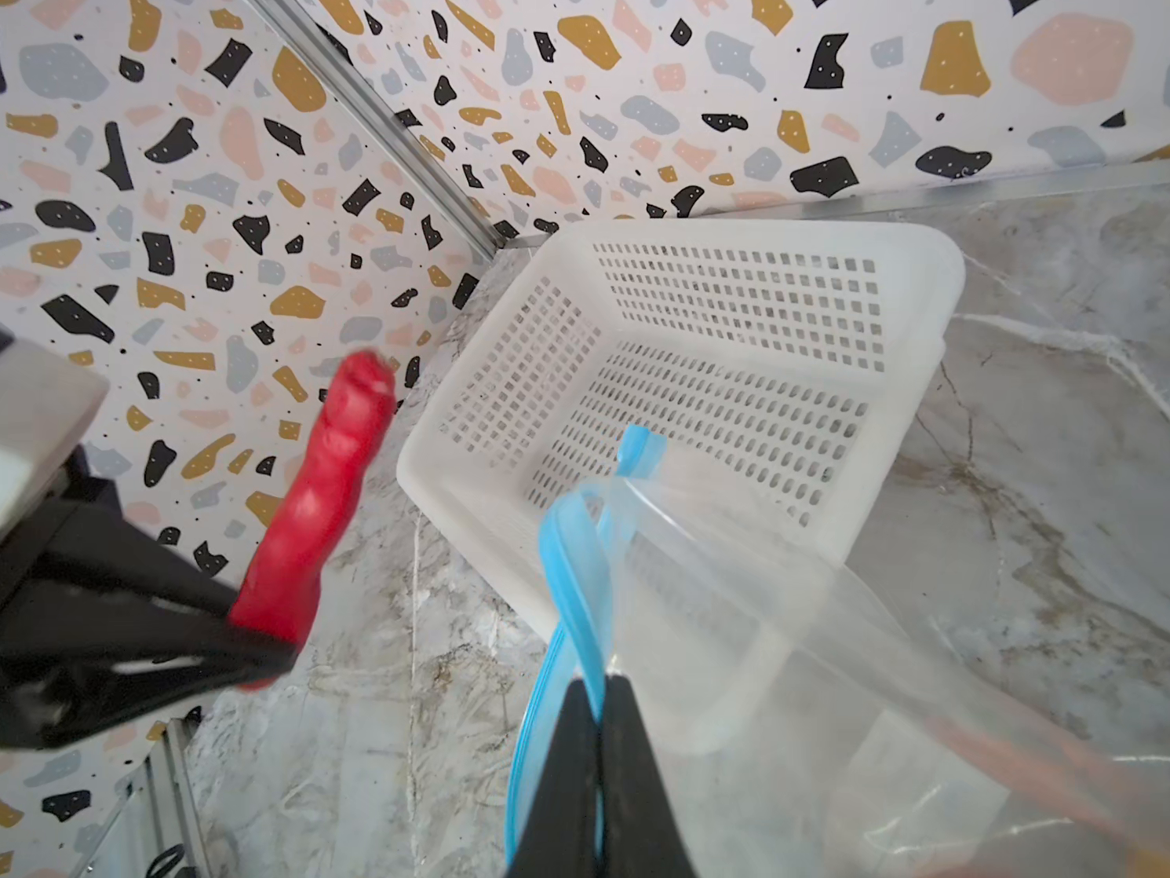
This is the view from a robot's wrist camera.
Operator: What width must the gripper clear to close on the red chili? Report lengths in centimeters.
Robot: 2.2 cm.
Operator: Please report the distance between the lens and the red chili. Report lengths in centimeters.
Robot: 18.8 cm.
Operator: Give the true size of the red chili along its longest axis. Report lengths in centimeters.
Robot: 10.6 cm.
